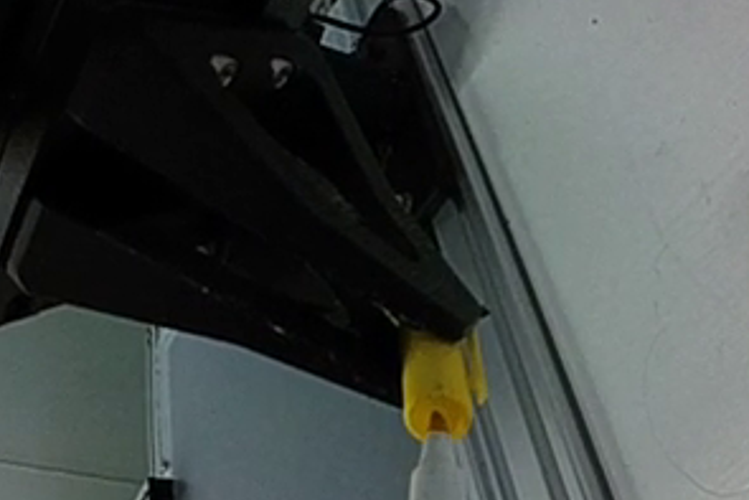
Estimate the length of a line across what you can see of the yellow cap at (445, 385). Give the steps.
True size ≈ 1.4 cm
Edges: (403, 387), (485, 384)
Apparent size = √((485 − 403)² + (387 − 384)²) = 82 px
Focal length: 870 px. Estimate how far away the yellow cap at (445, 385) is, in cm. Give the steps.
Distance = focal length × true size / apparent size = 870 × 1.4 / 82 = 14.9 cm
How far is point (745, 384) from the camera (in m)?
0.31
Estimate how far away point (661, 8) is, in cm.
39.3
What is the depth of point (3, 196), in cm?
14.5
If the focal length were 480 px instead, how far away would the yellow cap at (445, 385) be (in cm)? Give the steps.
Distance = focal length × true size / apparent size = 480 × 1.4 / 82 = 8.2 cm
